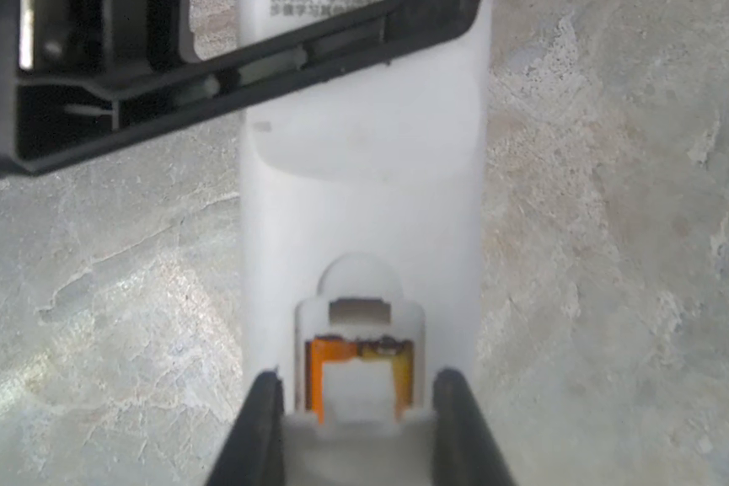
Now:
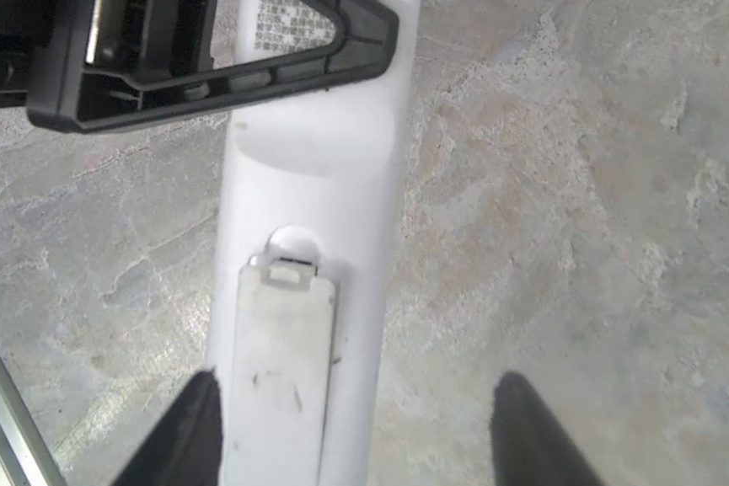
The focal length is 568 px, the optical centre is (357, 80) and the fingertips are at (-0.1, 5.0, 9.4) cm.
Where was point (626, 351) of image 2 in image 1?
[630, 410]
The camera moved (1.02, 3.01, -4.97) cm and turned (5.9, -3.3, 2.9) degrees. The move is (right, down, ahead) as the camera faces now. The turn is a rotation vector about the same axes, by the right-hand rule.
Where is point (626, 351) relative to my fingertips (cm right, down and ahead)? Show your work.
Same point in image 1: (630, 410)
Lens distortion: small
Without the rotation = (630, 410) rotated by (-5.9, 3.3, -2.9) degrees = (712, 489)
Shift in y = 489 − 351 = 138 px
Pixels from centre = 489 − 80 = 409 px
Depth = (focal length × move down − pixels from centre × move ahead) / shift = (568 × 3.01 − 409 × (-4.97)) / 138 = (1709.68 − (-2032.73)) / 138 = 3742.41 / 138 = 27.1 cm
Right of the camera ≈ 12.9 cm
Down from the camera ≈ 12.2 cm
From the fingertips = (right, down, depth) − fingertips = (12.9, 12.2, 27.1) − (-0.1, 5.0, 9.4) = (13.0, 7.2, 17.7) cm
Between the fingers? no
